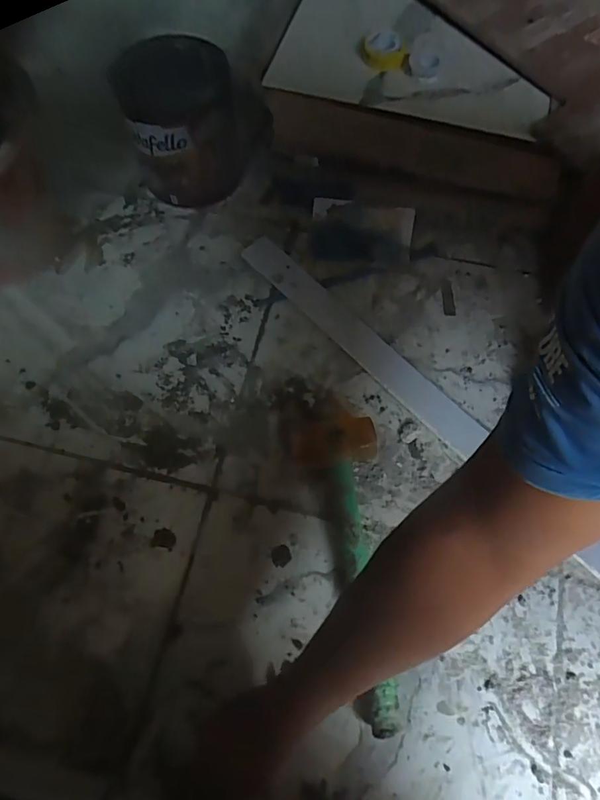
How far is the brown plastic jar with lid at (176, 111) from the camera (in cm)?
68.1
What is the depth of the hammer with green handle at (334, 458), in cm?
50.4
